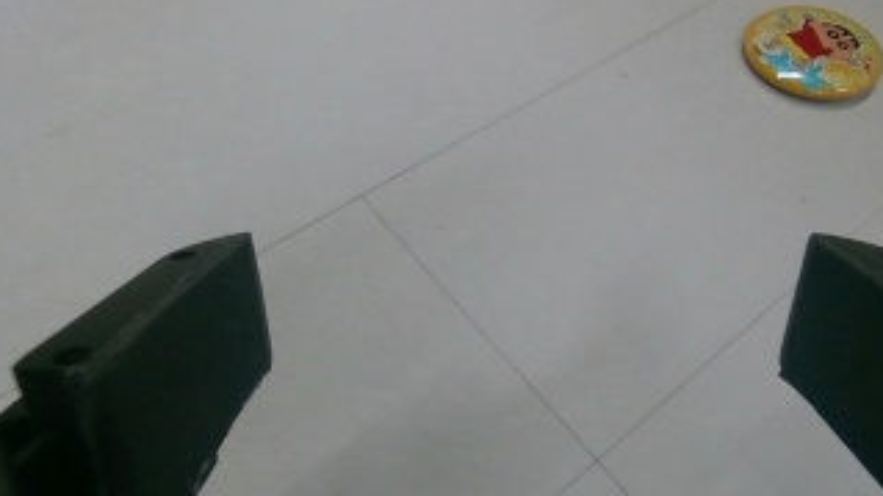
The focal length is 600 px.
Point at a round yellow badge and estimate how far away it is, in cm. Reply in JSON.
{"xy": [812, 51], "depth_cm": 19.2}
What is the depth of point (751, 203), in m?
0.170
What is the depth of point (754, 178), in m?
0.174
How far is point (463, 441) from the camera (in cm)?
13.3
